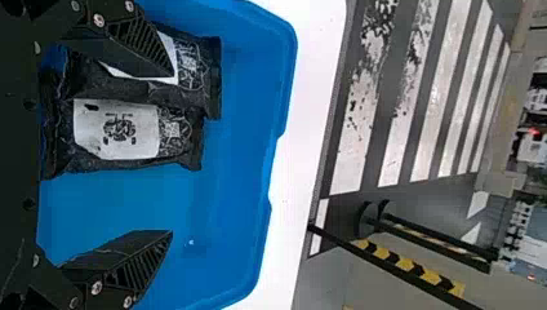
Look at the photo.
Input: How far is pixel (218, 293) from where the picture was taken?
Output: 31.9 cm
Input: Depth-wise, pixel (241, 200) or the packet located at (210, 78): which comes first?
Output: the packet located at (210, 78)
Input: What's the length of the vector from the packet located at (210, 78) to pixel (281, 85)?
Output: 7.8 cm
